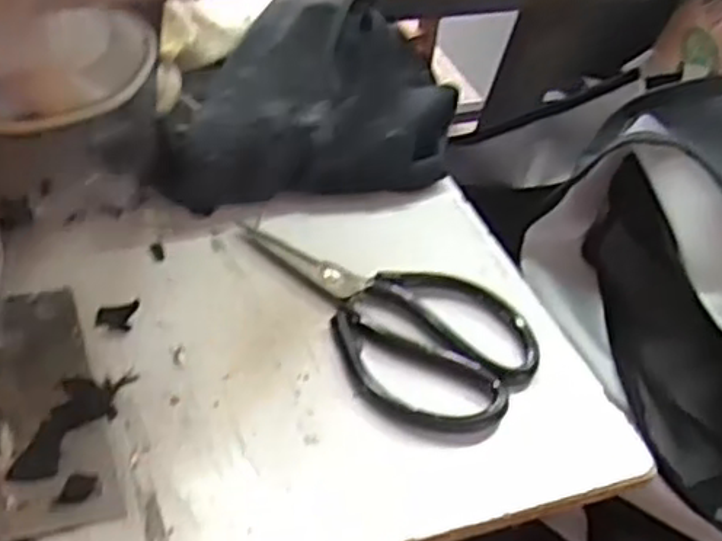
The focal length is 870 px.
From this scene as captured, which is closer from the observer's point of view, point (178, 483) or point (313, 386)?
point (178, 483)

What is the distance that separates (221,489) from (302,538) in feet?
0.14

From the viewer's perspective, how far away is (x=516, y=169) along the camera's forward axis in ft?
2.50

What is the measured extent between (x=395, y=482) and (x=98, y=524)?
140 mm

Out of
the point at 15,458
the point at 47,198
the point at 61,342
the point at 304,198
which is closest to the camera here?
the point at 15,458

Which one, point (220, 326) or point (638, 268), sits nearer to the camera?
point (220, 326)

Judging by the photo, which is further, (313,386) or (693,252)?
(693,252)

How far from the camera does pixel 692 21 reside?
1437mm

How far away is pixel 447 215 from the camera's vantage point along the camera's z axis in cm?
55.9

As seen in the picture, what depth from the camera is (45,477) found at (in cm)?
37.1

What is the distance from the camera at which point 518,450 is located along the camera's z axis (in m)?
0.44

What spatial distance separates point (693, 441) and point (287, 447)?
26.3 cm

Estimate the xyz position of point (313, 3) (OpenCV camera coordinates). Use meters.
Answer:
(-0.031, -0.163, 0.540)

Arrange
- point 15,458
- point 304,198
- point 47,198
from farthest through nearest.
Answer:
point 304,198 > point 47,198 > point 15,458

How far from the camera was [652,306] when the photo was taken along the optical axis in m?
0.58

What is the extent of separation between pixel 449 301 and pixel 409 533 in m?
0.15

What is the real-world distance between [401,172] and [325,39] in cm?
9.3

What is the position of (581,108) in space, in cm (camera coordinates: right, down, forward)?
(17.1, -12.8, 72.6)

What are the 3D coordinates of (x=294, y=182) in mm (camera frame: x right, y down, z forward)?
(-43, -55, 544)

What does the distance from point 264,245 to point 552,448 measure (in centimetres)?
19.2

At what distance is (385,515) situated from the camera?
39.9cm

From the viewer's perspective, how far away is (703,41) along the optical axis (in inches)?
56.34

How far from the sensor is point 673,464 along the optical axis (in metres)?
0.51
